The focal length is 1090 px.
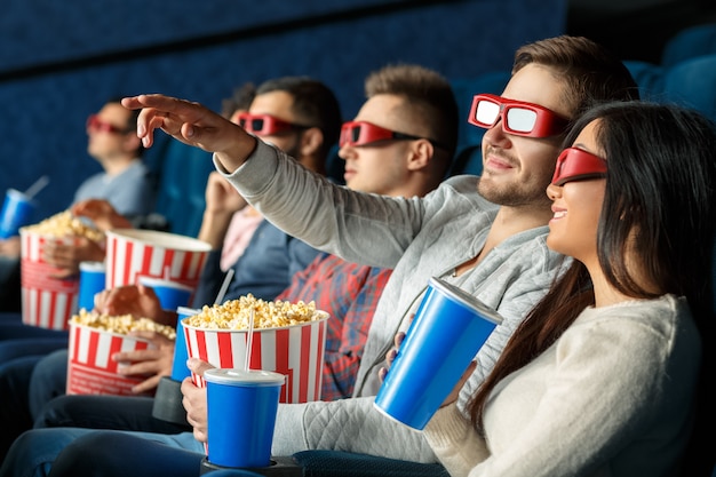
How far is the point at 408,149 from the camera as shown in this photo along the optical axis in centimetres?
229

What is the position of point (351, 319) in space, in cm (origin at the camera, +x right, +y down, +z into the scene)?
(-1, 15, 202)

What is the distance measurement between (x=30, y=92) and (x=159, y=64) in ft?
2.07

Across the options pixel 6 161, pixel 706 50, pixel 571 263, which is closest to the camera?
pixel 571 263

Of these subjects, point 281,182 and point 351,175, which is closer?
point 281,182

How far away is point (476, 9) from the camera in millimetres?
4148

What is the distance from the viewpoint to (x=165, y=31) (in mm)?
4711

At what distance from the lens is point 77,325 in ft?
6.84

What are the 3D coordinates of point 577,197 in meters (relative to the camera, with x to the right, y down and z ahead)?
(0.26, -0.05, 1.27)

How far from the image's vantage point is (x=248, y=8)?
15.1 ft

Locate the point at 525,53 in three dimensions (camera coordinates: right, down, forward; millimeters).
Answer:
(265, -293, 1724)

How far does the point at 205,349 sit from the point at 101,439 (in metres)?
0.19

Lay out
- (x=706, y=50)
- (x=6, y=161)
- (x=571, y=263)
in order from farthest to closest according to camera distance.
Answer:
1. (x=6, y=161)
2. (x=706, y=50)
3. (x=571, y=263)

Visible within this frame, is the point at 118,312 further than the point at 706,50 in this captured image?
No

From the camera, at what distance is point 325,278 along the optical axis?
220 centimetres

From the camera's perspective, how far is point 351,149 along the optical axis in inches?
91.6

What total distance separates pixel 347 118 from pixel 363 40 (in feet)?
1.10

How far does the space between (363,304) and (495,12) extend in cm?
237

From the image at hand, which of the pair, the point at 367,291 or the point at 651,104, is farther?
the point at 367,291

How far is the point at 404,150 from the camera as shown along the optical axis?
2289mm

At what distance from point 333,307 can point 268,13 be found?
8.89ft

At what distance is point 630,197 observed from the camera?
122cm

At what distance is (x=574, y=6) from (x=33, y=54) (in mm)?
2412
